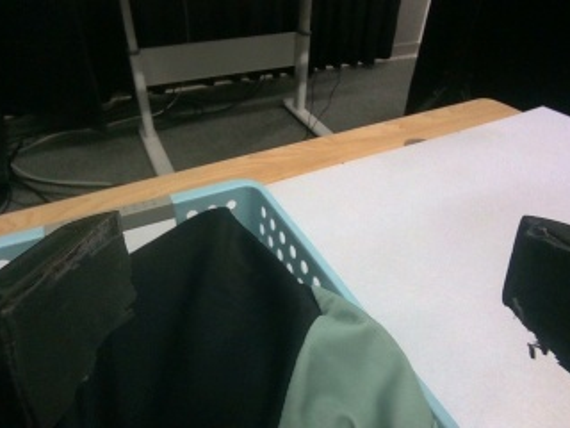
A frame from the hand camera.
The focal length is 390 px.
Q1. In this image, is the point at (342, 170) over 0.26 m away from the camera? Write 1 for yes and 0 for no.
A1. 1

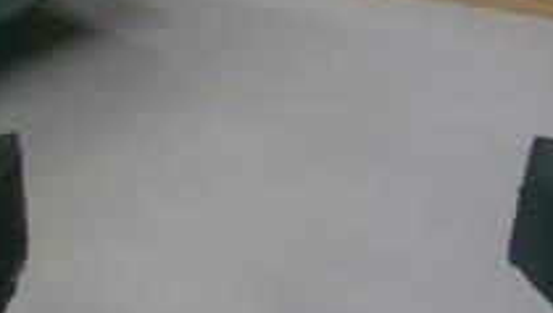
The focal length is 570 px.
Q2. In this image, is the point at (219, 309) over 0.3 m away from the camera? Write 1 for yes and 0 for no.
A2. 0

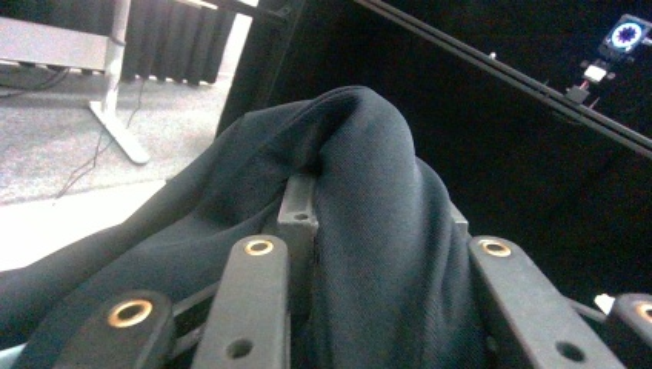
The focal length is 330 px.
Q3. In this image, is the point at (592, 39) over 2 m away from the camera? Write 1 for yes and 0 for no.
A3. 0

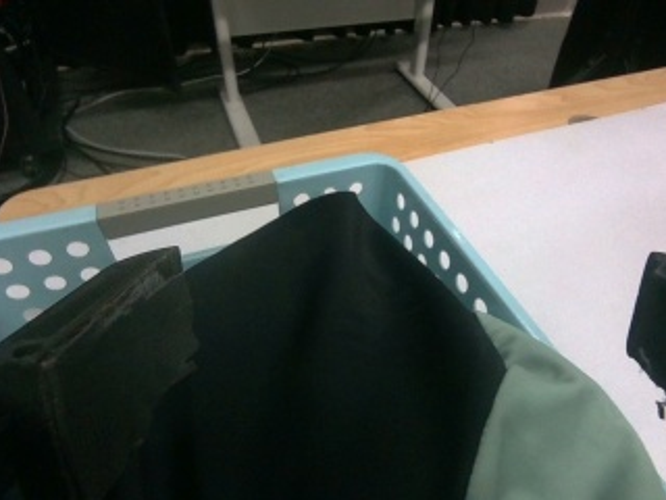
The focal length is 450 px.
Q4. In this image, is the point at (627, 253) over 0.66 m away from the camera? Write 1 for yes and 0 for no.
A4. 0

